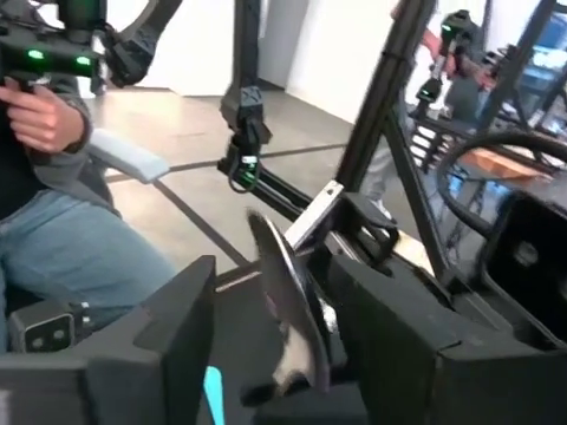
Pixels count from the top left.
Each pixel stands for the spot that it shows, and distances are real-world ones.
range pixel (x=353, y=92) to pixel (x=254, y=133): 4.12 m
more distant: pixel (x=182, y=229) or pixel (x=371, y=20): pixel (x=371, y=20)
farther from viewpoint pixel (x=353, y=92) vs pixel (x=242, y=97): pixel (x=353, y=92)
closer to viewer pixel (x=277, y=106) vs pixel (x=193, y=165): pixel (x=193, y=165)
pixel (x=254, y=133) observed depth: 0.73 m
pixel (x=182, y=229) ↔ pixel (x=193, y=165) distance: 0.86 m
